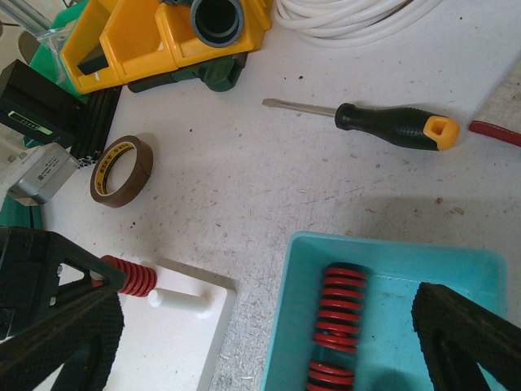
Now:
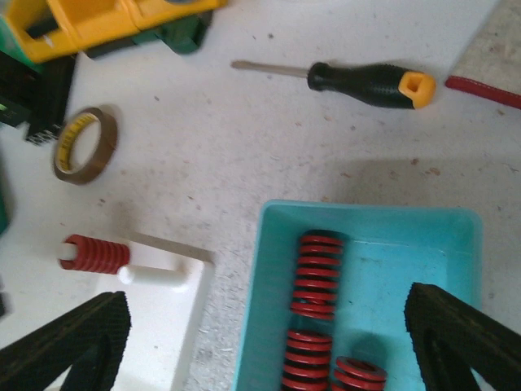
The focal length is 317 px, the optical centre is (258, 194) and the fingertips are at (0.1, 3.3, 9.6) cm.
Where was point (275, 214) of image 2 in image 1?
[302, 245]
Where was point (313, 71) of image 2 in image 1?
[340, 111]
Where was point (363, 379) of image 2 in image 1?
out of view
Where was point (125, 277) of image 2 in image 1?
[154, 300]
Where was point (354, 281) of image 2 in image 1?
[376, 316]
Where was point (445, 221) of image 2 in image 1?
[470, 260]
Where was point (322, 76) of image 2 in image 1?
[349, 116]
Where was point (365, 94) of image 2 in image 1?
[391, 135]
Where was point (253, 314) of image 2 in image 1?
[277, 341]
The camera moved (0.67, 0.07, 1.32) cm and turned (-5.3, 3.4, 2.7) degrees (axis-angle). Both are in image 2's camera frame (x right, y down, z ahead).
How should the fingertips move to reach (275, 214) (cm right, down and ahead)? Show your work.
Match in image 1: (302, 245)
Lens distortion: small
Corrected for the turn = (302, 245) rotated by (5.3, -3.4, -2.7) degrees = (284, 213)
Shift in x = 284 - 275 = 9 px, too small to triangulate
Estimated depth: about 18.8 cm
Right of the camera = (x - centre x) * depth / focal length = (275 - 258) * 18.8 / 317 = 1.0 cm
Down from the camera = (y - centre y) * depth / focal length = (214 - 194) * 18.8 / 317 = 1.2 cm
From the fingertips = (right, down, depth) - fingertips = (1.0, 1.2, 18.8) - (0.1, 3.3, 9.6) = (0.9, -2.1, 9.2) cm
Would the fingertips close on that exact spot? no
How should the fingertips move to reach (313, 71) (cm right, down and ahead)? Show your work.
Match in image 1: (340, 111)
Lens distortion: small
Corrected for the turn = (340, 111) rotated by (5.3, -3.4, -2.7) degrees = (318, 77)
Shift in y = 77 - 71 = 6 px, too small to triangulate
Estimated depth: about 25.8 cm
Right of the camera = (x - centre x) * depth / focal length = (313 - 258) * 25.8 / 317 = 4.5 cm
Down from the camera = (y - centre y) * depth / focal length = (71 - 194) * 25.8 / 317 = -10.0 cm
From the fingertips = (right, down, depth) - fingertips = (4.5, -10.0, 25.8) - (0.1, 3.3, 9.6) = (4.4, -13.3, 16.2) cm
Would the fingertips close on that exact spot? no
